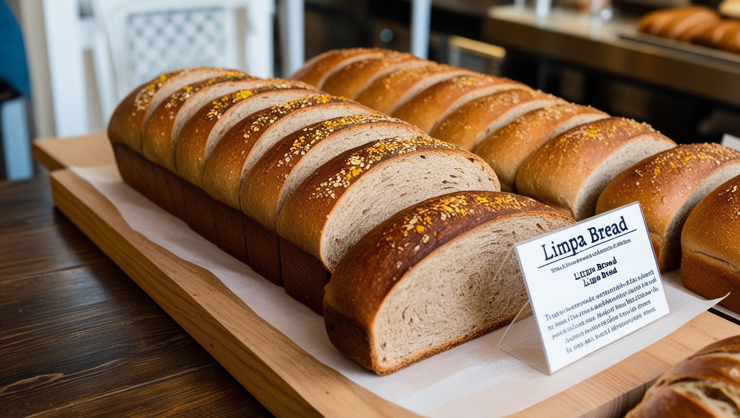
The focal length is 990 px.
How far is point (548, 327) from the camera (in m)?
0.491
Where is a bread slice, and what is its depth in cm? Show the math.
Location: (432, 277)
Edge pixels: (330, 339), (552, 209)
Size in pixels = sqrt((552 - 330)^2 + (339 - 209)^2) = 257 px
Actual size ≈ 13.0 cm
Distance = focal length * actual size / size in pixels = 990 * 13.0 / 257 = 50.1 cm
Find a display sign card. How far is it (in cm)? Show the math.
Location: (591, 283)
Edge pixels: (544, 348), (643, 217)
Size in pixels = sqrt((643 - 544)^2 + (348 - 217)^2) = 164 px
Actual size ≈ 8.5 cm
Distance = focal length * actual size / size in pixels = 990 * 8.5 / 164 = 51.3 cm
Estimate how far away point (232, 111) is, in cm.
65.3
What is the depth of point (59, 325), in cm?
56.8
